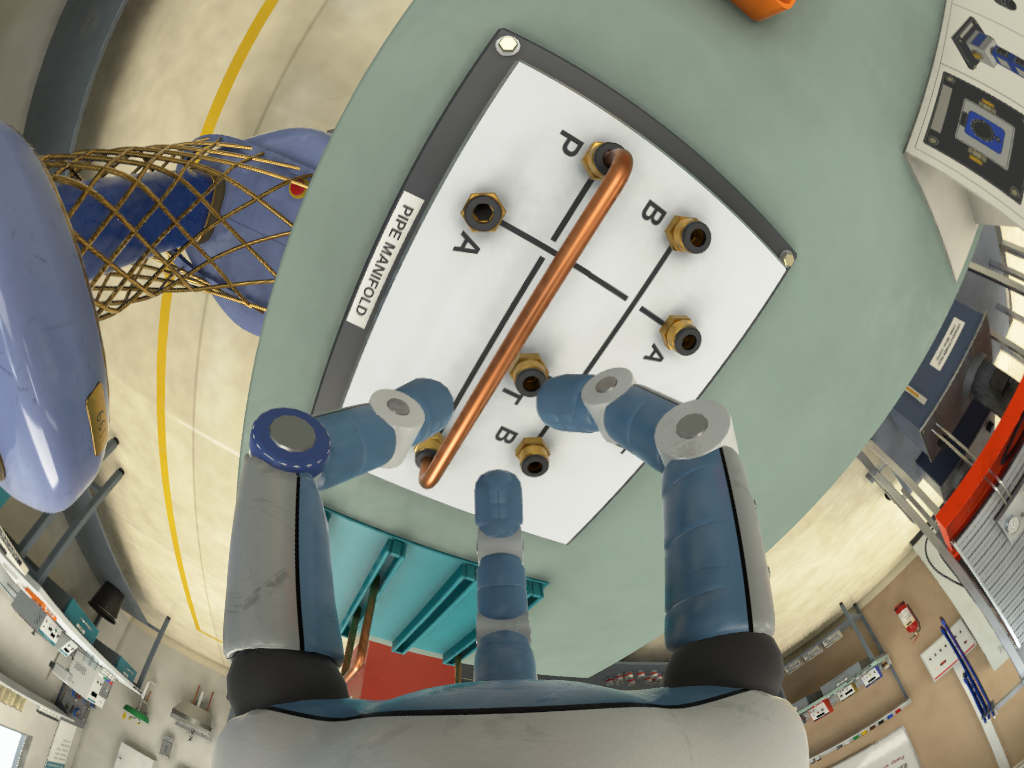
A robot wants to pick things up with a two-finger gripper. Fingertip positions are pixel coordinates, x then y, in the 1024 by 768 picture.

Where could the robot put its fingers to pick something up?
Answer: [[453, 265], [517, 159]]

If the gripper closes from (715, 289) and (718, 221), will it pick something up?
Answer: No

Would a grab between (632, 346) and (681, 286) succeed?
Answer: No

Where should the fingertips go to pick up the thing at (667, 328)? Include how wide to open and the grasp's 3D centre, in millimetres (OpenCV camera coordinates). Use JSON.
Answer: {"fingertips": [[651, 360], [698, 302]], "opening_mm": 42, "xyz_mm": [89, -28, 198]}

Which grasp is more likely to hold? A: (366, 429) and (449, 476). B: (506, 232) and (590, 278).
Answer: B

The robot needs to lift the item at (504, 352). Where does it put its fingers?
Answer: [[483, 300], [541, 329]]

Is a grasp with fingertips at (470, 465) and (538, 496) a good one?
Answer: No

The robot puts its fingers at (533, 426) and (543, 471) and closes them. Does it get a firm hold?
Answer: Yes

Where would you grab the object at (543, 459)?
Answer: [[497, 456], [567, 445]]

